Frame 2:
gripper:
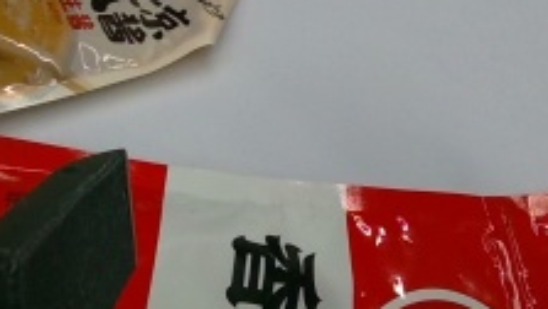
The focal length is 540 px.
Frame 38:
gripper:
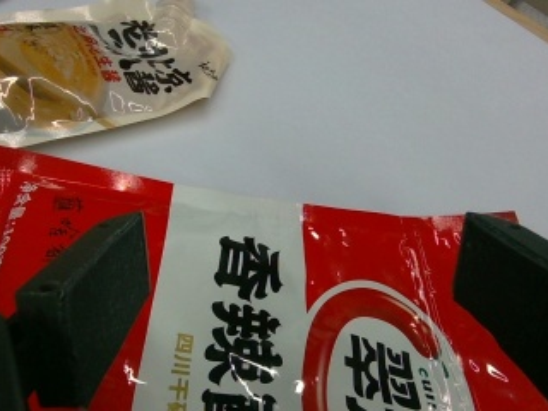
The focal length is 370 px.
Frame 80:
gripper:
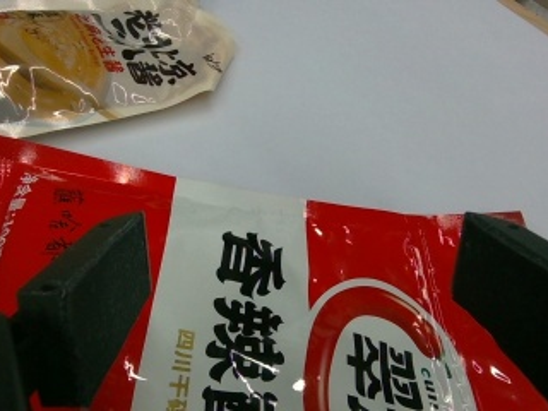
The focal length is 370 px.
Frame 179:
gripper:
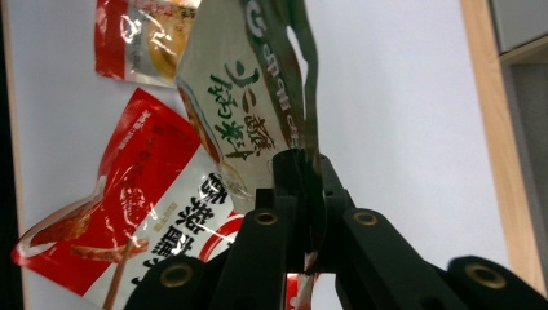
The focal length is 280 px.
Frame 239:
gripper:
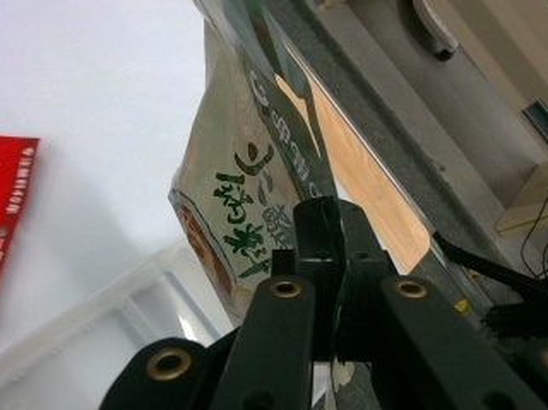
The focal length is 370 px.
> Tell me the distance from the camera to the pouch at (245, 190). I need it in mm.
The depth is 147 millimetres.
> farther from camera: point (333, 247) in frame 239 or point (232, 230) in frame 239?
Point (232, 230) in frame 239 is farther.
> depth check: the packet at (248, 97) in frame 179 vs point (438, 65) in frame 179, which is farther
Point (438, 65) in frame 179, by depth.
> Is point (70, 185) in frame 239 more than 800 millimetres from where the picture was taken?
no
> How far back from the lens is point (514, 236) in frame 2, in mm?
About 173 millimetres.
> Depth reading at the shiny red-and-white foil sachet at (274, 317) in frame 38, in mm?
About 137 millimetres from the camera.
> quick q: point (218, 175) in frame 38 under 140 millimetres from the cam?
no
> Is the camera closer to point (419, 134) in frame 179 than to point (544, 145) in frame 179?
yes
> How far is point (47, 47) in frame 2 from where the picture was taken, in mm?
179 millimetres, roughly.
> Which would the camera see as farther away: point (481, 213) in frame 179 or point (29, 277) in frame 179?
Point (481, 213) in frame 179 is farther.
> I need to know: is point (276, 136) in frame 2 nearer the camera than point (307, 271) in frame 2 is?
no
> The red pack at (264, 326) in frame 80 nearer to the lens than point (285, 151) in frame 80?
yes
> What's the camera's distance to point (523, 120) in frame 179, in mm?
About 1316 millimetres.
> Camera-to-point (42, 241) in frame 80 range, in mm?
That's 113 millimetres.
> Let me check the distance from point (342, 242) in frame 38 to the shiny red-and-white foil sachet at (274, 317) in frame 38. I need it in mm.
About 47 millimetres, straight-line.
